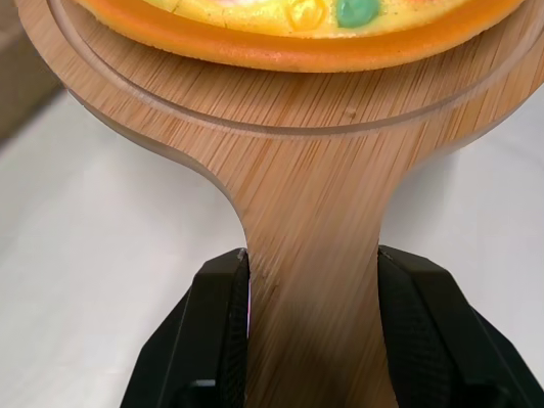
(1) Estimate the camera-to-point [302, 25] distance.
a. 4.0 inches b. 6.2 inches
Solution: a
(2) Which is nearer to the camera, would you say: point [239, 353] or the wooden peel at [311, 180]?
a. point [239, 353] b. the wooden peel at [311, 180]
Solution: a
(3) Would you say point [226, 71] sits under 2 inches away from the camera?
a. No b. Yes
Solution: a
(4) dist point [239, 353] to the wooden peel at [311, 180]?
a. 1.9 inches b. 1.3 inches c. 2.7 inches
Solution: a
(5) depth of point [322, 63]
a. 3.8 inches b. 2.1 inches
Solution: a
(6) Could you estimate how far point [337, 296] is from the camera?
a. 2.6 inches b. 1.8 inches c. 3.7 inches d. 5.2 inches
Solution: c
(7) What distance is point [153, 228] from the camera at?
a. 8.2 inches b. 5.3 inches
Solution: a
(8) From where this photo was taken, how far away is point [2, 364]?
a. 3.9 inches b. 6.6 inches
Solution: b
